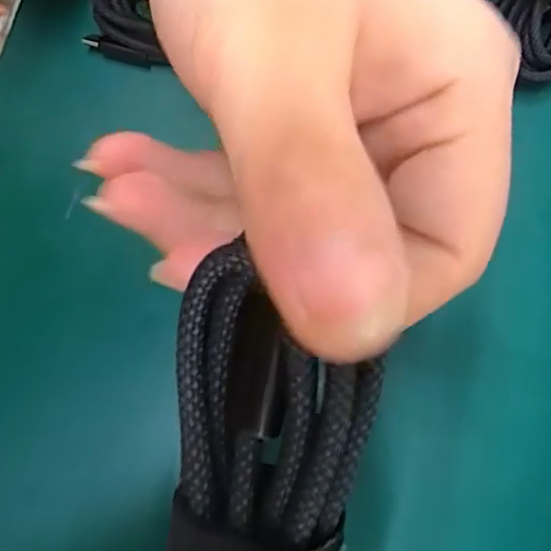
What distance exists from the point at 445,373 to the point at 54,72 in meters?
0.191

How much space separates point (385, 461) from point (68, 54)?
0.197 metres

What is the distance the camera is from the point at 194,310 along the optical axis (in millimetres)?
94

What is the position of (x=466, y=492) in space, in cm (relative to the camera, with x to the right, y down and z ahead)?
(7.0, 7.4, 22.9)

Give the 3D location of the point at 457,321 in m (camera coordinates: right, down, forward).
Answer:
(0.070, 0.016, 0.230)

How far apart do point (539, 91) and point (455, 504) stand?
15.6cm

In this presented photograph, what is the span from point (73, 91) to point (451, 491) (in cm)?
20.7

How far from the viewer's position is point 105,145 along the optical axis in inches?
4.60

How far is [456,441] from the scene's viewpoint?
230mm

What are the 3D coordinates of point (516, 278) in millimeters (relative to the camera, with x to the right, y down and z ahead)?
(92, 0, 223)

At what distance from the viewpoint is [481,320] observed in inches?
8.94

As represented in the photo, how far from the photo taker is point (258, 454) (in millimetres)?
99

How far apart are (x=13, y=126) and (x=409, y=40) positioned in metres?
0.198

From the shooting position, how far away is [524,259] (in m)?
0.221

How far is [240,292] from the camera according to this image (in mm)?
94

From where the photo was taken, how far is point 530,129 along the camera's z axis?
219mm

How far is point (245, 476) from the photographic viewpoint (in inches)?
3.95

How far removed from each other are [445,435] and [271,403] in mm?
154
